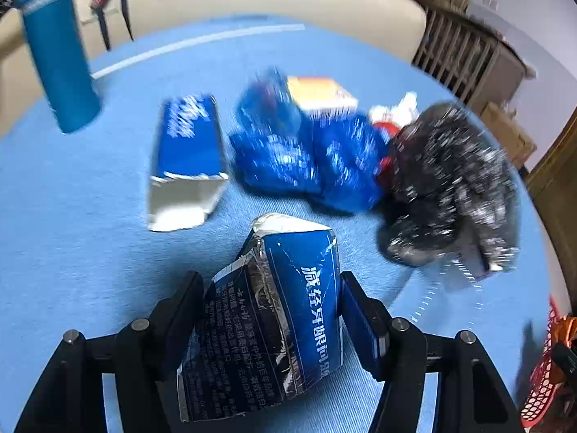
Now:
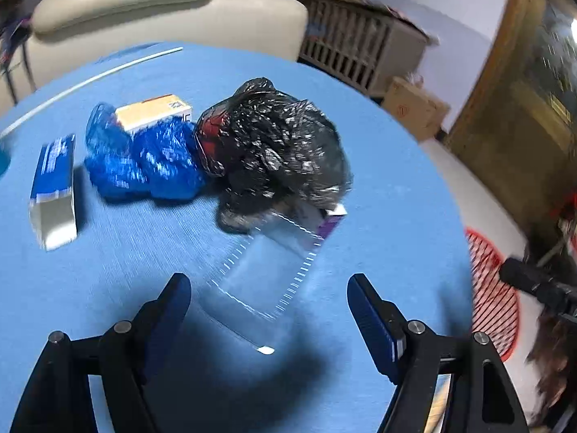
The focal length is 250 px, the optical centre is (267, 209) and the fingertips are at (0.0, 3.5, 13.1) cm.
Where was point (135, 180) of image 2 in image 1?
[308, 179]
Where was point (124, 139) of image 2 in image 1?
[299, 123]
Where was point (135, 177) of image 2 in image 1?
[309, 176]
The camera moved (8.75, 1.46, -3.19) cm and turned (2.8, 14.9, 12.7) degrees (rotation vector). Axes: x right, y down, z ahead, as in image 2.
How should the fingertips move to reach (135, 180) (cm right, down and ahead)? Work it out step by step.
In image 1: (308, 179)
Lens distortion: too large to triangulate
Depth ≈ 17.1 cm
Right of the camera ≈ -10.0 cm
Down from the camera ≈ -2.2 cm
From the fingertips = (right, down, depth) - fingertips = (-10.0, -2.2, 17.1) - (0.0, 3.5, 13.1) = (-10.0, -5.7, 4.0) cm
Is that point where the fingertips would close? no
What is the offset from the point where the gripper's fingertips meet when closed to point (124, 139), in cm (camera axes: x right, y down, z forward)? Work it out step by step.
In image 1: (299, 123)
Lens distortion: too large to triangulate
Depth ≈ 17.3 cm
Right of the camera ≈ -11.6 cm
Down from the camera ≈ -5.7 cm
From the fingertips = (right, down, depth) - fingertips = (-11.6, -5.7, 17.3) - (0.0, 3.5, 13.1) = (-11.6, -9.2, 4.2) cm
Is that point where the fingertips would close? no
